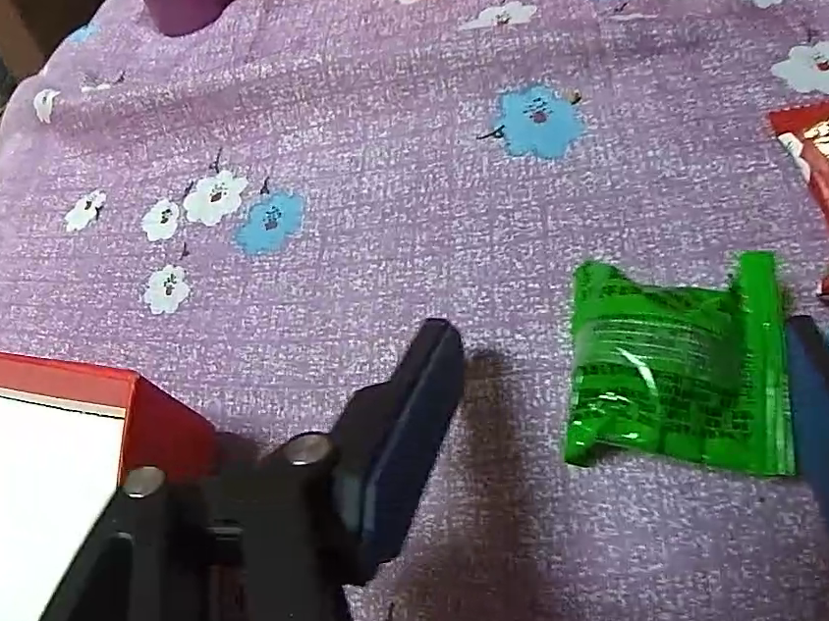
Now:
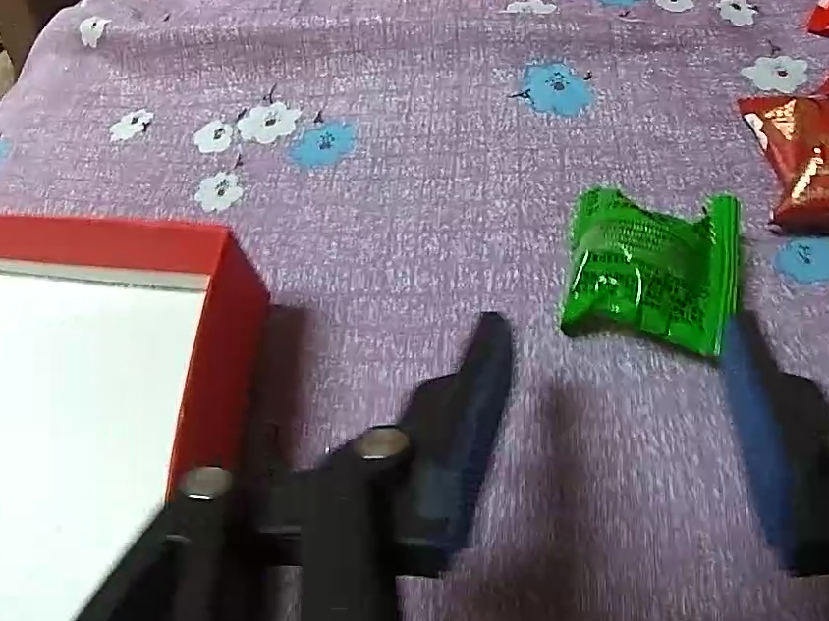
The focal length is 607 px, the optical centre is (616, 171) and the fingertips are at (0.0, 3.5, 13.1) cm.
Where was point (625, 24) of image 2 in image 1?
[618, 23]
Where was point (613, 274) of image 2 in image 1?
[621, 390]
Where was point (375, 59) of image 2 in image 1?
[322, 107]
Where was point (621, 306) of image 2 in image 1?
[637, 432]
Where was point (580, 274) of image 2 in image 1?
[577, 393]
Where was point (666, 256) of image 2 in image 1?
[687, 357]
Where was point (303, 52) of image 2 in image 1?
[243, 108]
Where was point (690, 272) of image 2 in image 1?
[721, 370]
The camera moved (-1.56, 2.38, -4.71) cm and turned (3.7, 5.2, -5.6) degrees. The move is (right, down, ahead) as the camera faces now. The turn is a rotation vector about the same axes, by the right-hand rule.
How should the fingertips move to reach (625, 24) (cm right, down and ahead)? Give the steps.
In image 1: (618, 23)
Lens distortion: small
With the camera's turn undone = (618, 23) rotated by (-3.7, -5.2, 5.6) degrees = (576, 62)
Parallax in x = 576 - 625 = -49 px
Pixels from centre = 576 - 616 = -40 px
Depth = (focal length × move right - pixels from centre × move ahead) / parallax = (607 × (-1.56) - (-40) × (-4.71)) / (-49) = (-946.92 - 188.4) / (-49) = -1135.32 / (-49) = 23.2 cm
Right of the camera ≈ 0.3 cm
Down from the camera ≈ -5.8 cm
From the fingertips = (right, down, depth) - fingertips = (0.3, -5.8, 23.2) - (0.0, 3.5, 13.1) = (0.3, -9.3, 10.1) cm
Would closing now pinch that exact spot? no
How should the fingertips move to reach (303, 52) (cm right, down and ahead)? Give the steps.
In image 1: (243, 108)
Lens distortion: too large to triangulate
Depth by eye ≈ 21.2 cm
Right of the camera ≈ -12.3 cm
Down from the camera ≈ -4.7 cm
From the fingertips = (right, down, depth) - fingertips = (-12.3, -4.7, 21.2) - (0.0, 3.5, 13.1) = (-12.3, -8.2, 8.1) cm
Would closing now pinch that exact spot? no
